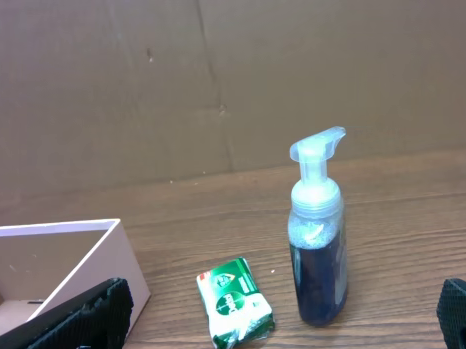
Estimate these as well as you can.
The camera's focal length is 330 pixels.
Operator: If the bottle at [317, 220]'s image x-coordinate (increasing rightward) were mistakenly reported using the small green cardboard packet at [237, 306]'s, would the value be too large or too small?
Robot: too small
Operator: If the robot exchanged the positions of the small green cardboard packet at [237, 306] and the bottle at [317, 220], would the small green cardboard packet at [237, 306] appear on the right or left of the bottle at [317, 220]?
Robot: right
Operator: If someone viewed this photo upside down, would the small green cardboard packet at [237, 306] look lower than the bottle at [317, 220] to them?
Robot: no
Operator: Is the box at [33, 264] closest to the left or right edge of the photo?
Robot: left
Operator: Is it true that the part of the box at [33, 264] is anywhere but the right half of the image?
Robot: yes
